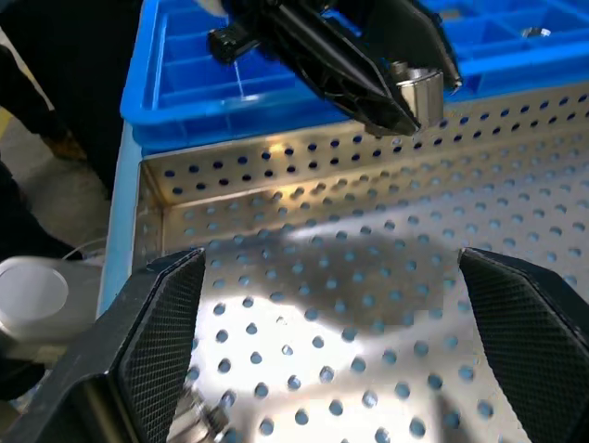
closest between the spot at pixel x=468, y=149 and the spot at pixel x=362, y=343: The spot at pixel x=362, y=343.
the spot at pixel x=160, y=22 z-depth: 0.332 m.
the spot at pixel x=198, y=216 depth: 0.236 m.
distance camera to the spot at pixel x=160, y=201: 0.236 m.
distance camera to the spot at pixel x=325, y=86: 0.141 m.
